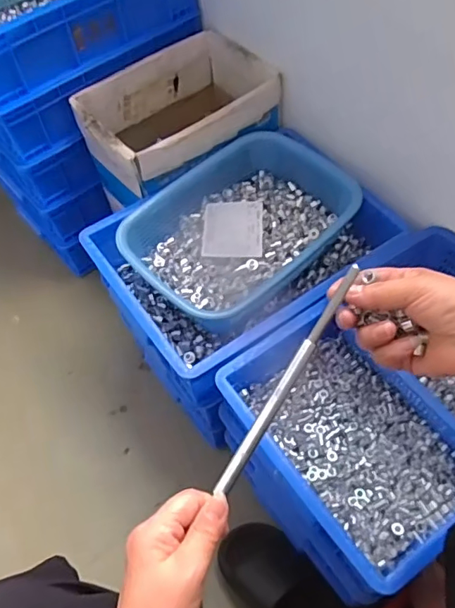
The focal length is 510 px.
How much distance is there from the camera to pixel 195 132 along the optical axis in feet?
2.616

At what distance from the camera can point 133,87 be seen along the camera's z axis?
90.2cm

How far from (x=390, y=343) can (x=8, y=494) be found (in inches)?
30.52

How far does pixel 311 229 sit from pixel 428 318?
44.9cm

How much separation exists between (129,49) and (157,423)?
0.665 m

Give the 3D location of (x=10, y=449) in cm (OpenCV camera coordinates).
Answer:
(-39.2, 26.2, 92.7)

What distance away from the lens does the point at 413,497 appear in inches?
23.62

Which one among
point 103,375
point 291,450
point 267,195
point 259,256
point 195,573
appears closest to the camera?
point 195,573

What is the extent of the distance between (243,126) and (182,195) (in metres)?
0.156

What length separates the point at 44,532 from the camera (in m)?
0.861

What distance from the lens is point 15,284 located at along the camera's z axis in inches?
45.20

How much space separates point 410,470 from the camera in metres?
0.620

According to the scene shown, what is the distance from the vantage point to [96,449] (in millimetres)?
926

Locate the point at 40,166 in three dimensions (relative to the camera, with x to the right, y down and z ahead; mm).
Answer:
(-323, -238, 893)

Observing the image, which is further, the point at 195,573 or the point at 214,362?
the point at 214,362

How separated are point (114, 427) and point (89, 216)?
1.399ft

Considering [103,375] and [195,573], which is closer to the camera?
[195,573]

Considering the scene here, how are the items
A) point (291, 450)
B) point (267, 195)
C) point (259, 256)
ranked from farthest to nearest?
point (267, 195)
point (259, 256)
point (291, 450)

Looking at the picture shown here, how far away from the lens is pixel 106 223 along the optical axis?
78.5cm

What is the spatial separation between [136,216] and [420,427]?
0.499 metres

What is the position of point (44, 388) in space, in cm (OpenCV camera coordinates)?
(-34.6, 15.9, 96.8)

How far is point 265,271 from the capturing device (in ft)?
2.464

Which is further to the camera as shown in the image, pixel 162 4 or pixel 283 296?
pixel 162 4
